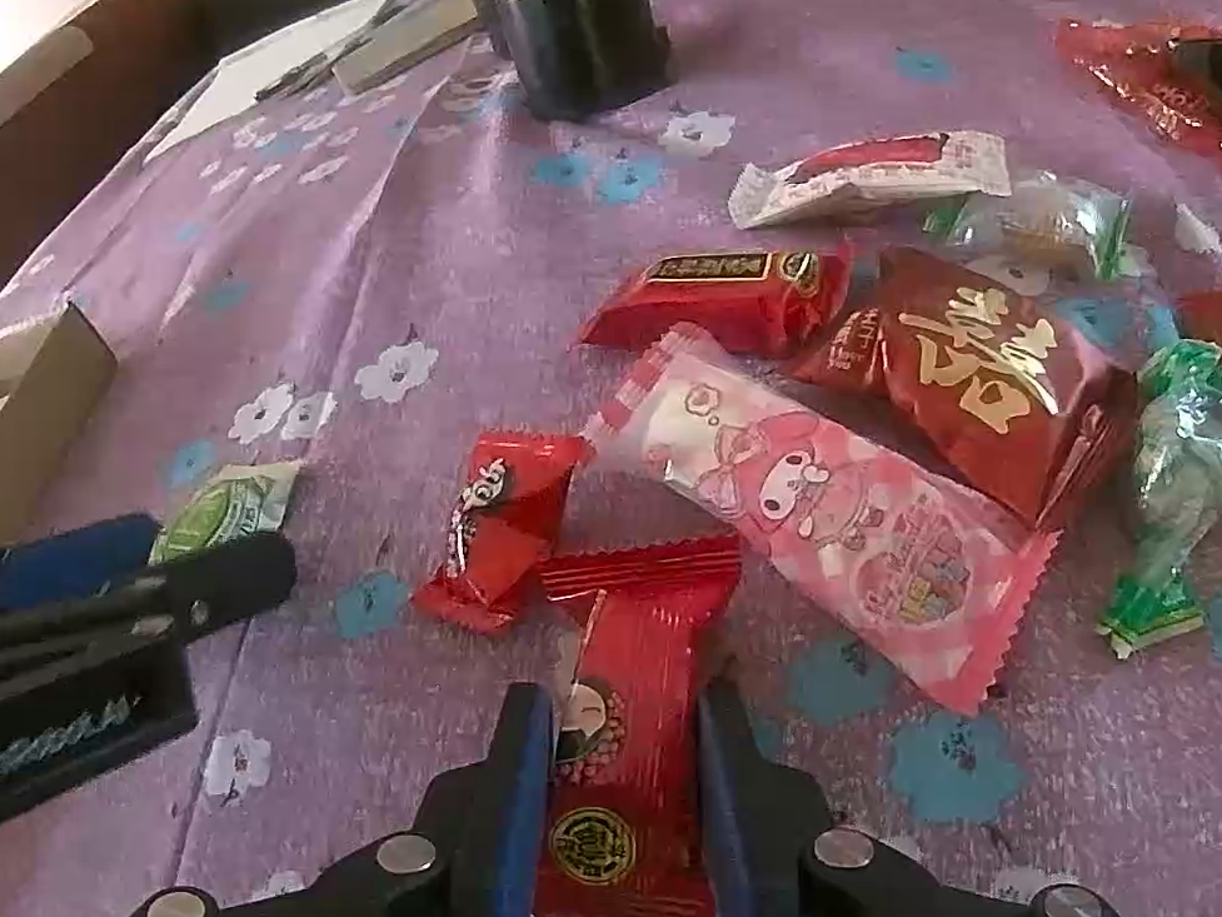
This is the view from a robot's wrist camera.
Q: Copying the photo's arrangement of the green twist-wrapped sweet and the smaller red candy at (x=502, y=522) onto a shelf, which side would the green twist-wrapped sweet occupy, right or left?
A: right
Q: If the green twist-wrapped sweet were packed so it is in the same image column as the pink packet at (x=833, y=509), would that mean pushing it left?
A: yes
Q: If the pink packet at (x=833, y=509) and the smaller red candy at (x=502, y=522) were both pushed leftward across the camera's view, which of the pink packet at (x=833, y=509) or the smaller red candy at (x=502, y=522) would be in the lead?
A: the smaller red candy
